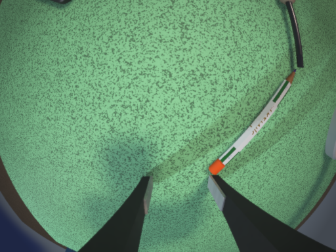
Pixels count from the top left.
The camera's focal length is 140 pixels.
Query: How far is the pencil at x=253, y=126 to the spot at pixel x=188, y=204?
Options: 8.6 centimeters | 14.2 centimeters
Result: 8.6 centimeters
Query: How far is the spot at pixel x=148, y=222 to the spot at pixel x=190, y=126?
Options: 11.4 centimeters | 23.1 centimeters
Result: 11.4 centimeters
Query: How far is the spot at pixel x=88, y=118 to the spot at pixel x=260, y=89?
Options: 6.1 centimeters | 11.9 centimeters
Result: 11.9 centimeters
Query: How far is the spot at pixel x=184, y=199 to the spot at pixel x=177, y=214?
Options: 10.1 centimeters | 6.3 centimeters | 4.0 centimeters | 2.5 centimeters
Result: 2.5 centimeters
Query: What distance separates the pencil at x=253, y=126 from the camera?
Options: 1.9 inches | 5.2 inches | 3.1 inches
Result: 3.1 inches
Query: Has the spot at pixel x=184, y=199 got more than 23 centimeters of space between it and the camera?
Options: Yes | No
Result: No
